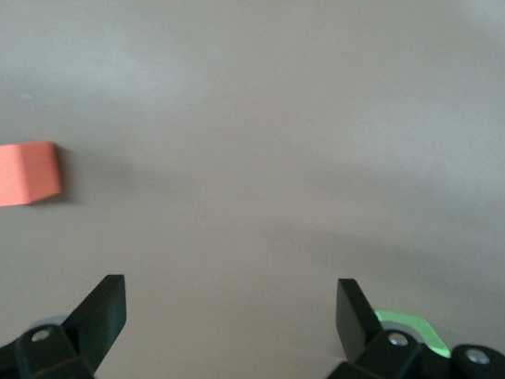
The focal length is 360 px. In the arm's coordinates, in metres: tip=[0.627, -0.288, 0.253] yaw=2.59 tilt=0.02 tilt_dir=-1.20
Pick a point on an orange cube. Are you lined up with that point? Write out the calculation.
Orange cube: pixel (10, 175)
Where the gripper would land: (250, 197)
Error right in the picture ≈ -0.238 m
Error up in the picture ≈ 0.038 m
Picture right, in the arm's axes = (cos(yaw), sin(yaw)) = (cos(2.59), sin(2.59)) = (-0.852, 0.524)
Picture up, in the arm's axes = (-sin(yaw), cos(yaw)) = (-0.524, -0.852)
Move = error right × picture right + error up × picture up = -0.238 × (-0.852, 0.524) + 0.038 × (-0.524, -0.852) = (0.183, -0.157) m
Target = tip + move = (0.627, -0.288) + (0.183, -0.157) = (0.810, -0.445) m
Distance to move = √(0.183² + (-0.157)²) = 0.241 m
Lined up (within 0.02 m)? 0.241 ≥ 0.02, so no
